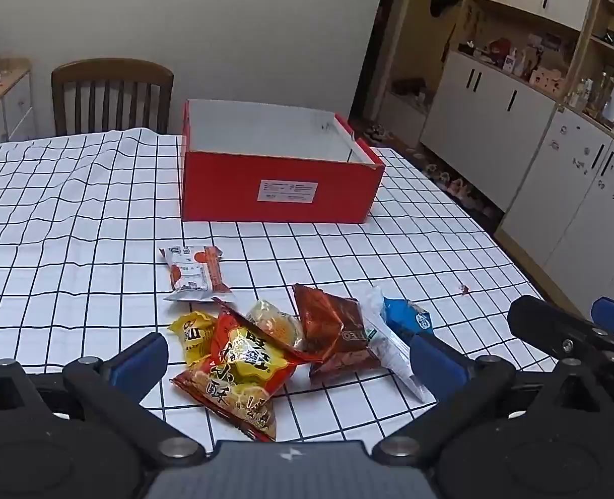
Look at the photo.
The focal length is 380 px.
The Euclidean distance from the white packet near (x=387, y=344) to the blue packet near (x=407, y=316) measures 4.4 cm.
Measured from the camera, the white packet near (x=387, y=344) is 35.3 cm away.
The red-yellow bag near (x=239, y=369) has a depth from the camera of 27.7 cm.
From the viewpoint of this photo, the open red box near (x=279, y=182) is 48.7 cm away.
The spot at (x=374, y=161) lies at roughly 54.4 cm from the camera.
The real-world distance between the wooden chair near (x=113, y=94) and the checked tablecloth near (x=42, y=223) is approximately 90.0 cm.
The distance separating the brown packet near (x=329, y=333) and the open red box near (x=279, y=182) is roughly 23.5 cm.
Straight-line distance, the spot at (x=414, y=186) to the spot at (x=367, y=303): 42.3 cm.
